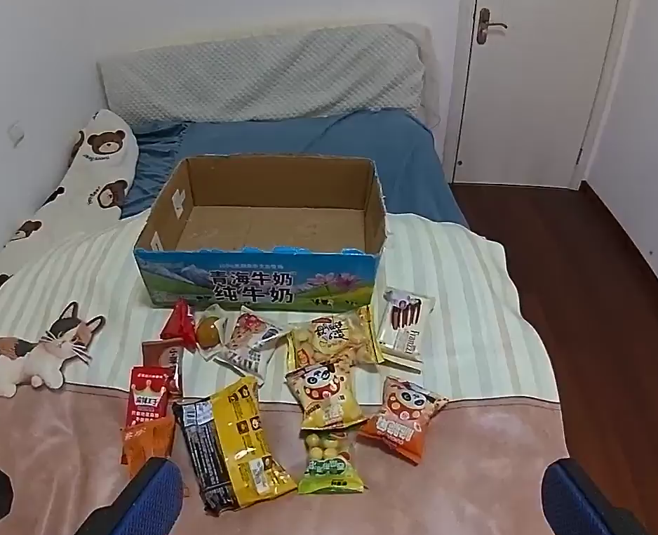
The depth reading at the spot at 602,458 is 1.1 meters.
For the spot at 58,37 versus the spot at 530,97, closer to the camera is the spot at 58,37.
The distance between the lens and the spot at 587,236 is 2.0 meters.
